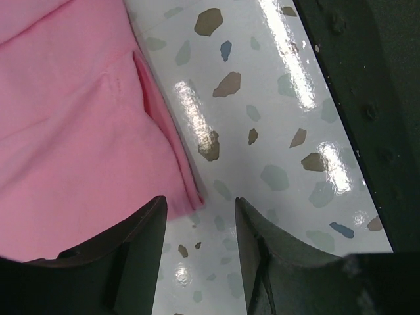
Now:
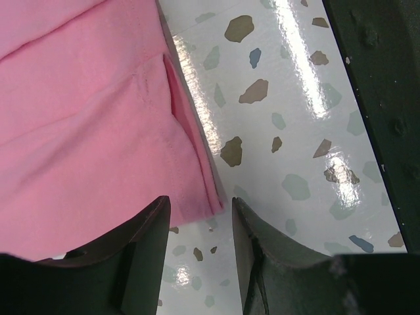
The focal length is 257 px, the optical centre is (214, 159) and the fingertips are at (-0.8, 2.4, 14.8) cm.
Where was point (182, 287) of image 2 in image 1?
[169, 284]
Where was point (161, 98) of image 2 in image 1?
[134, 97]
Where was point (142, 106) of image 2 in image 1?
[115, 106]
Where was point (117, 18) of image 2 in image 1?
[85, 17]
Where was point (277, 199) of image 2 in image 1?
[256, 191]
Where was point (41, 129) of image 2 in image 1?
[15, 134]
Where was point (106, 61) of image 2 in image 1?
[77, 62]
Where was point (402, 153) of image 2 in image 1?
[376, 138]
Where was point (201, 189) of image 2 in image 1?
[180, 185]
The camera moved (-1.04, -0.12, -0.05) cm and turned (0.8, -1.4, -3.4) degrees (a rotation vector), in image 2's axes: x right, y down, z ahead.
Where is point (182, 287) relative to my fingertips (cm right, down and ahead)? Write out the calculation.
Same point in image 1: (169, 284)
Lens distortion: small
Corrected for the turn = (169, 284) rotated by (-0.8, 1.4, 3.4) degrees = (168, 285)
Disparity in x = 168 − 182 = -14 px
Pixels from centre = 168 − 214 = -46 px
Depth = (focal length × move right − pixels from centre × move ahead) / disparity = (257 × (-1.04) − (-46) × (-0.05)) / (-14) = (-267.28 − 2.3) / (-14) = -269.58 / (-14) = 19.3 cm
Right of the camera = (x − centre x) × depth / focal length = (182 − 214) × 19.3 / 257 = -2.4 cm
Down from the camera = (y − centre y) × depth / focal length = (287 − 159) × 19.3 / 257 = 9.6 cm
Offset = (right, down, depth) − fingertips = (-2.4, 9.6, 19.3) − (-0.8, 2.4, 14.8) = (-1.6, 7.2, 4.5) cm
Would closing now pinch that exact spot? no
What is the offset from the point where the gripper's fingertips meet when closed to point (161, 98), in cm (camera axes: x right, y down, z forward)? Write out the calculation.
Same point in image 1: (134, 97)
Lens distortion: small
Corrected for the turn = (134, 97) rotated by (-0.8, 1.4, 3.4) degrees = (145, 97)
Disparity in x = 145 − 161 = -16 px
Pixels from centre = 145 − 214 = -69 px
Depth = (focal length × move right − pixels from centre × move ahead) / disparity = (257 × (-1.04) − (-69) × (-0.05)) / (-16) = (-267.28 − 3.45) / (-16) = -270.73 / (-16) = 16.9 cm
Right of the camera = (x − centre x) × depth / focal length = (161 − 214) × 16.9 / 257 = -3.5 cm
Down from the camera = (y − centre y) × depth / focal length = (98 − 159) × 16.9 / 257 = -4.0 cm
Offset = (right, down, depth) − fingertips = (-3.5, -4.0, 16.9) − (-0.8, 2.4, 14.8) = (-2.7, -6.4, 2.1) cm
Would closing now pinch that exact spot? no
